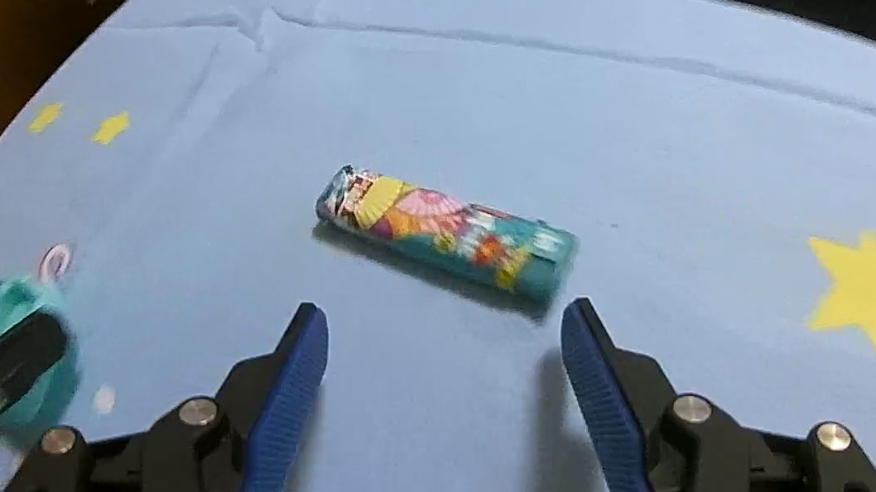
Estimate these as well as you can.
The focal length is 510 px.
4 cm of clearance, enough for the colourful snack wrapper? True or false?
true
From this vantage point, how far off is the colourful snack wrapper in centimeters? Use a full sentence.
The colourful snack wrapper has a depth from the camera of 14.3 cm.
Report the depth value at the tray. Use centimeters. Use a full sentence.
By my estimate, the tray is 12.9 cm from the camera.
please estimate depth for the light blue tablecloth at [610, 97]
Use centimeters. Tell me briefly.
The light blue tablecloth sits 18.5 cm from the camera.
